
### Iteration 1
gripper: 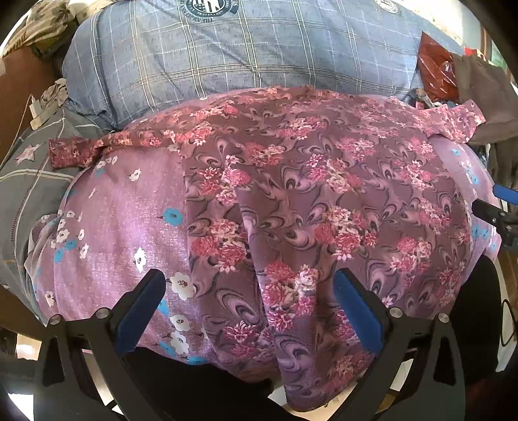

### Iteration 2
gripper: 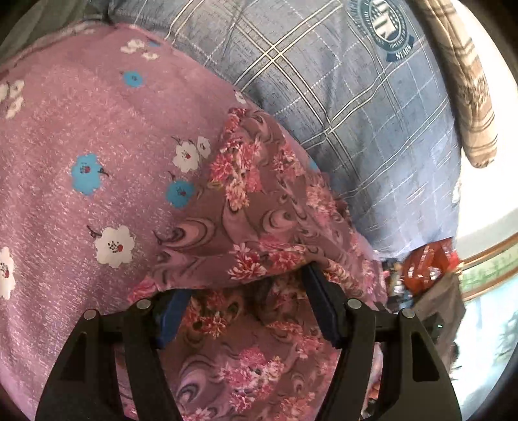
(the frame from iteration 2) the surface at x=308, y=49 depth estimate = 188 millimeters
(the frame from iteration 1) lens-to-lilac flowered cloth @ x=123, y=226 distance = 186 millimeters
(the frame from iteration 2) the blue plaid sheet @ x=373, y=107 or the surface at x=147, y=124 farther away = The blue plaid sheet @ x=373, y=107
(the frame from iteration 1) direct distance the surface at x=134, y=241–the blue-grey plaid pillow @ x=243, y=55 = 431 millimeters
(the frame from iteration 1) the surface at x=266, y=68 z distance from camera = 360 millimeters
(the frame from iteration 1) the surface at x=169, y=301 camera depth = 151 millimeters
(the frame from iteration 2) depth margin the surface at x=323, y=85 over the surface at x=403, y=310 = 158 millimeters
